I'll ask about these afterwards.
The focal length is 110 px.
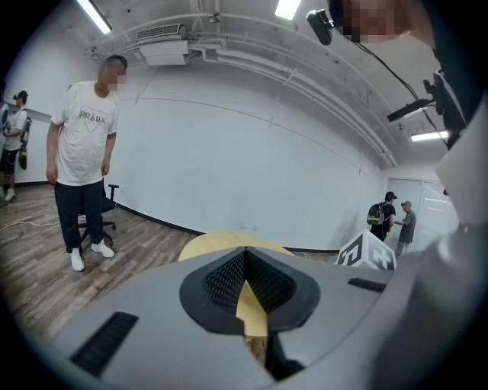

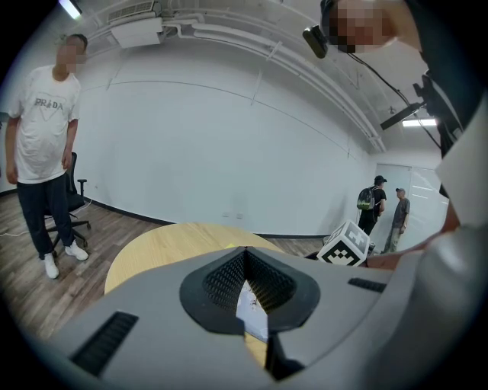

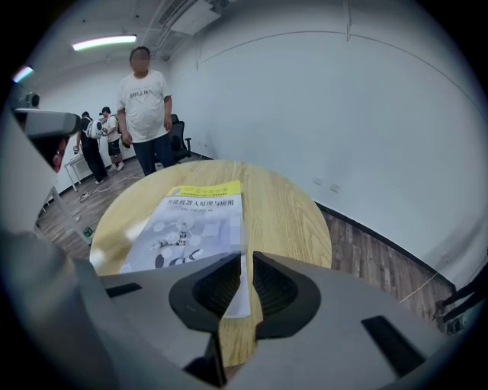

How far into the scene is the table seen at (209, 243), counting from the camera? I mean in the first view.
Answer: It's 1.7 ft away.
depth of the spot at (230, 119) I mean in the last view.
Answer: The camera is 5.7 ft from the spot at (230, 119).
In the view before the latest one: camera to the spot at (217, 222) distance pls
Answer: I'd estimate 5.7 ft.
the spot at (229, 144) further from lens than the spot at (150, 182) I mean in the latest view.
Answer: yes
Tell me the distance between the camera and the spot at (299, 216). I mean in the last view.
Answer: About 0.8 ft from the camera.
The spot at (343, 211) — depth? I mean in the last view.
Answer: It's roughly 4.0 ft from the lens.
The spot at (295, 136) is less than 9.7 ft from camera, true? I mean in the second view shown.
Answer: yes
